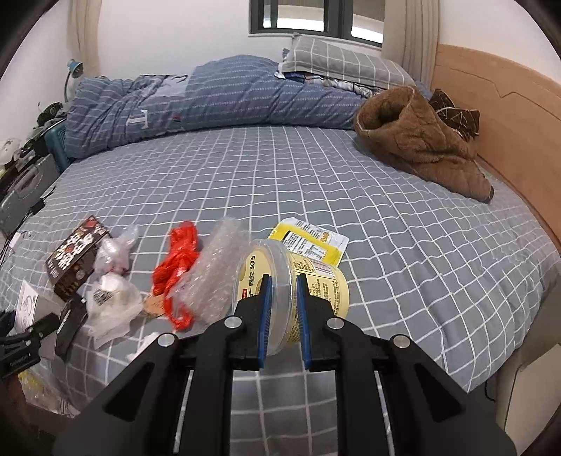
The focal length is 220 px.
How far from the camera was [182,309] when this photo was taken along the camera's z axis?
21.7cm

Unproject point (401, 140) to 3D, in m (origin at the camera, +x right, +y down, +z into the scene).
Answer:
(0.314, -0.239, 0.488)

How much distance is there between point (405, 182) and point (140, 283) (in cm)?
60.8

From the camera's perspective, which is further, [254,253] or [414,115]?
[414,115]

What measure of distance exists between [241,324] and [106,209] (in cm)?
54.0

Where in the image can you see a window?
[315,17]

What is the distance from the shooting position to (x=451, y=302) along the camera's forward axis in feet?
0.762

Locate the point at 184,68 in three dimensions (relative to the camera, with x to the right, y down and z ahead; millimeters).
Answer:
(-541, -860, 832)

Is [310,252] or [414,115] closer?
[310,252]

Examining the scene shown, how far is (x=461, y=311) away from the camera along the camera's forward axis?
0.218m

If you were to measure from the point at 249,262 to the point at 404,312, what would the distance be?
22.5 centimetres

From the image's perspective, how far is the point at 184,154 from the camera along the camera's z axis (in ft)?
2.030

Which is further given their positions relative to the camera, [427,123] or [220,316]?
[427,123]

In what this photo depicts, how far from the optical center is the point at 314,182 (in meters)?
0.478

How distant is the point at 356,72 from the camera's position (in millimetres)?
726

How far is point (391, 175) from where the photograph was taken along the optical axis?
0.517 meters

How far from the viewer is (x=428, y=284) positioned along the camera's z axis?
266mm

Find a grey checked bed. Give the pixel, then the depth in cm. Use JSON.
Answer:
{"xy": [315, 196], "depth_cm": 43.1}

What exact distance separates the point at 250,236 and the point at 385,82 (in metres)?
0.920
